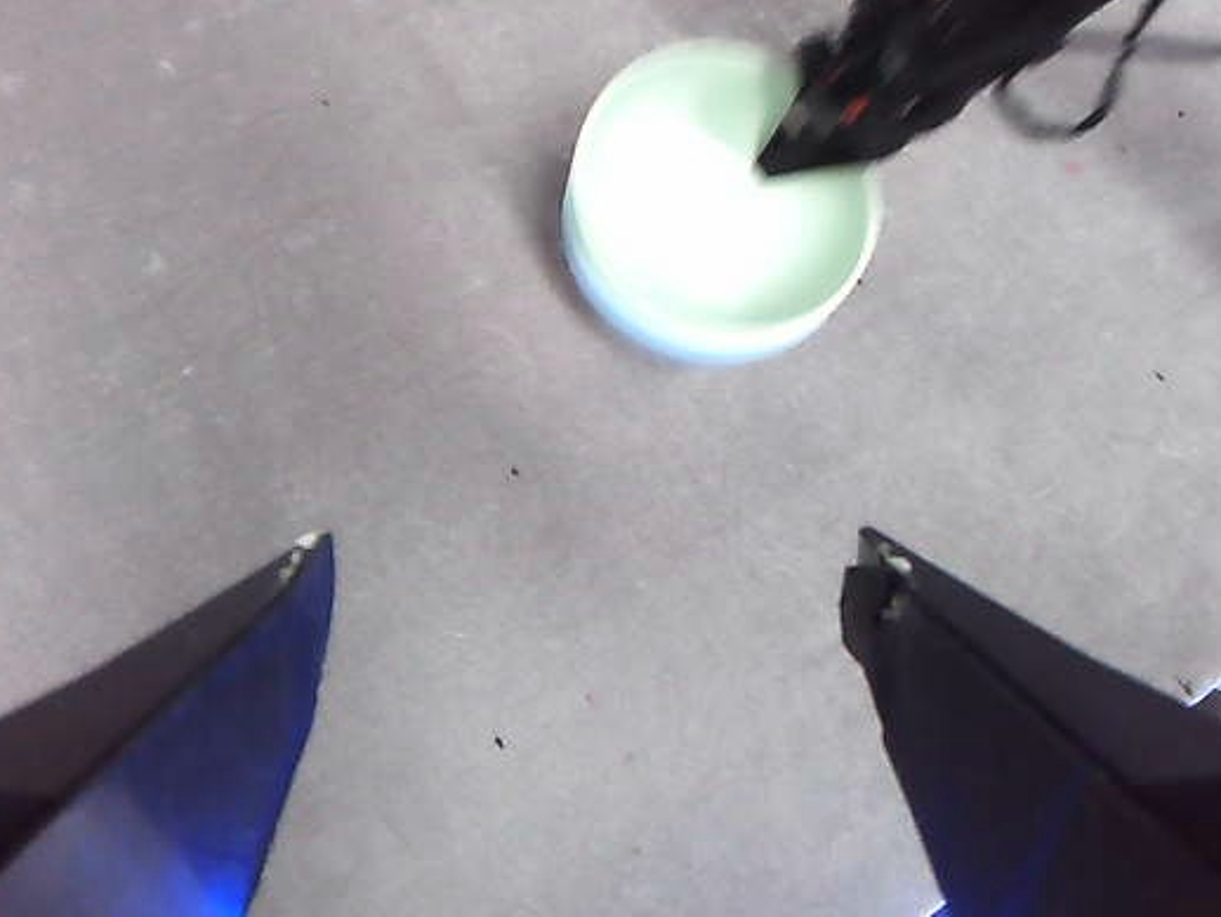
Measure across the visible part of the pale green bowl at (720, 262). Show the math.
True span ≈ 14.8 cm
Opposite edges: (616, 78), (804, 338)
Span in pixels = √((804 − 616)² + (338 − 78)²) = 321 px
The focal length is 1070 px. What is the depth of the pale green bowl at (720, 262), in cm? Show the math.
Depth = focal length × true span ÷ span in pixels = 1070 × 14.8 ÷ 321 = 49.3 cm
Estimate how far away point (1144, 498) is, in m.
0.55
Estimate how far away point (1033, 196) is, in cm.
62.3
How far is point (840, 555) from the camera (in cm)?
51.5
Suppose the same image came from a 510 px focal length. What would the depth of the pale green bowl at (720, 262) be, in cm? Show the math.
Depth = focal length × true span ÷ span in pixels = 510 × 14.8 ÷ 321 = 23.5 cm
